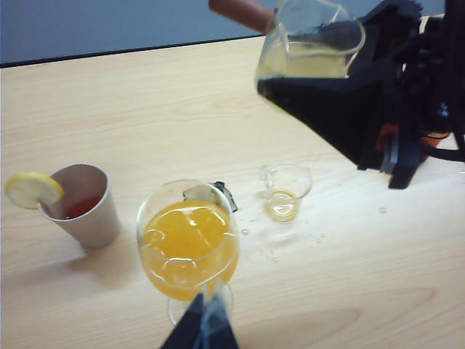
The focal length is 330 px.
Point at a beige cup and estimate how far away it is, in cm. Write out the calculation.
Pixel: (97, 228)
Edge pixels: (51, 176), (120, 228)
Size in pixels = sqrt((120 - 51)**2 + (228 - 176)**2) = 86 px
Actual size ~ 10.3 cm
Depth = focal length * actual size / size in pixels = 330 * 10.3 / 86 = 39.5 cm
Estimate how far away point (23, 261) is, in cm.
40.9
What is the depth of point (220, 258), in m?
0.230
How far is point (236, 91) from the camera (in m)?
0.614
